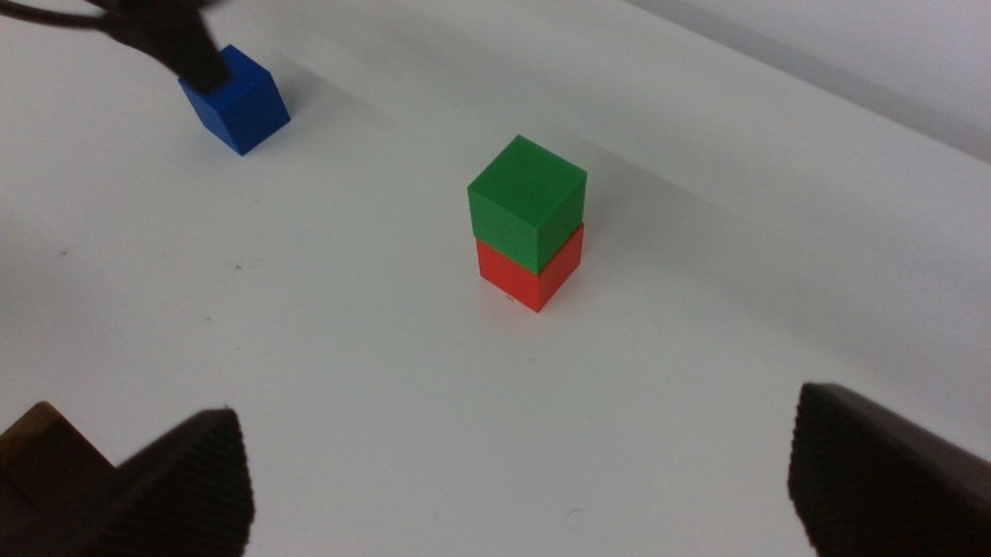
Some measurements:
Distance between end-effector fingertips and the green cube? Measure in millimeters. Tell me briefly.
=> 291 millimetres in a straight line.
